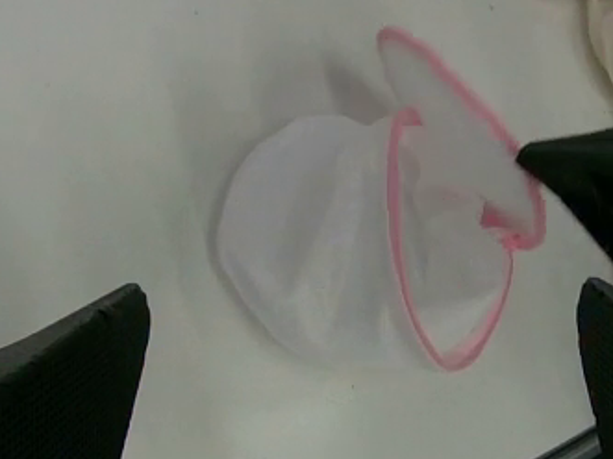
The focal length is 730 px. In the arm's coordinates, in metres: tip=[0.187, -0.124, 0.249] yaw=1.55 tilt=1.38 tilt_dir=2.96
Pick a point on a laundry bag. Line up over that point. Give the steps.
Laundry bag: at (319, 245)
Where the gripper would land: (24, 430)
Error right in the picture ≈ 0.110 m
Error up in the picture ≈ 0.094 m
Picture right, in the arm's axes = (cos(yaw), sin(yaw)) = (cos(1.55), sin(1.55)) = (0.021, 1.000)
Picture up, in the arm's axes = (-sin(yaw), cos(yaw)) = (-1.000, 0.021)
Move = error right × picture right + error up × picture up = 0.110 × (0.021, 1.000) + 0.094 × (-1.000, 0.021) = (-0.092, 0.112) m
New position = tip + move = (0.187, -0.124) + (-0.092, 0.112) = (0.095, -0.012) m
Length of the move = √((-0.092)² + 0.112²) = 0.145 m
Lined up before moving (within 0.02 m)? 0.145 ≥ 0.02, so no
